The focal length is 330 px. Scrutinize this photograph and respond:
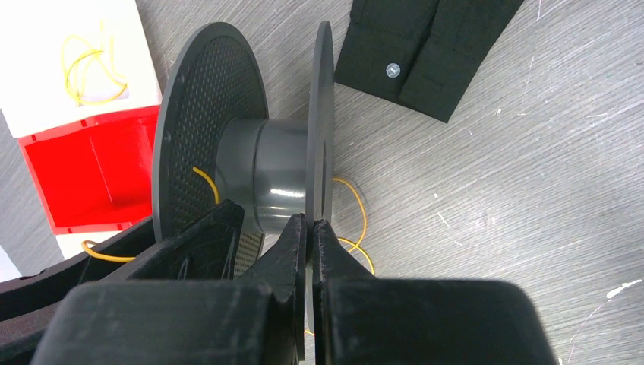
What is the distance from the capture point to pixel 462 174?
0.948 ft

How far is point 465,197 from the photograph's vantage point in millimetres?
293

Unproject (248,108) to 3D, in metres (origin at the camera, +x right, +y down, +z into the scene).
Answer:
(-0.048, -0.055, 0.229)

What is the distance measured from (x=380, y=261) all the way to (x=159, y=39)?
0.34 metres

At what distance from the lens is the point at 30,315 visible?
0.11 m

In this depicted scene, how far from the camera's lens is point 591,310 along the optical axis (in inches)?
11.09

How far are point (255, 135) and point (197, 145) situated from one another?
0.123 feet

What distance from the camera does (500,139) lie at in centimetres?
27.1

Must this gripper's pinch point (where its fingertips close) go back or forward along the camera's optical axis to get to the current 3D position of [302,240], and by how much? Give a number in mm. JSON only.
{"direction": "back", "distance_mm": 35}

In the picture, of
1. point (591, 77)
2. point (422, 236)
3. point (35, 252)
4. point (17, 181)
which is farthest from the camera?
point (35, 252)

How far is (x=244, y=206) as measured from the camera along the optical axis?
194mm

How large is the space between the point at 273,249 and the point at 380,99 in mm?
226

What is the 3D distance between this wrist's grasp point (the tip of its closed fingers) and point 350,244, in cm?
20.7

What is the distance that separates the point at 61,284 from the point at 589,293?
373 mm

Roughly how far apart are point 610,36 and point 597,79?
0.093ft

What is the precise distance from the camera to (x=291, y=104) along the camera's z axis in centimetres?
32.7

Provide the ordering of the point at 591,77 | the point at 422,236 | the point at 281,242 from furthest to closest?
1. the point at 422,236
2. the point at 591,77
3. the point at 281,242

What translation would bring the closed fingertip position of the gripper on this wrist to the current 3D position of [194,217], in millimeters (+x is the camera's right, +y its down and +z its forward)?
(-64, -1, 28)

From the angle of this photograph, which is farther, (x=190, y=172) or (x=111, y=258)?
(x=190, y=172)

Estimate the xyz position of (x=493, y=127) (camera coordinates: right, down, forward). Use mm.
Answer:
(145, -49, 270)

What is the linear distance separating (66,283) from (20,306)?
0.051 ft

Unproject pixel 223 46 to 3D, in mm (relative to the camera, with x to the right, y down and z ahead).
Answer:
(-54, -80, 187)

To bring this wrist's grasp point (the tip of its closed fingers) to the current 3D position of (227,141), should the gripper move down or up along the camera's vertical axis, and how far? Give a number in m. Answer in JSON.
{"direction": "up", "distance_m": 0.044}

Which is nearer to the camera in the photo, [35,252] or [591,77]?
[591,77]

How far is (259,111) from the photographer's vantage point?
0.826 feet

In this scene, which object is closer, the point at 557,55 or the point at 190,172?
the point at 190,172

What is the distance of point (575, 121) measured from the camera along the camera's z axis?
0.25 metres
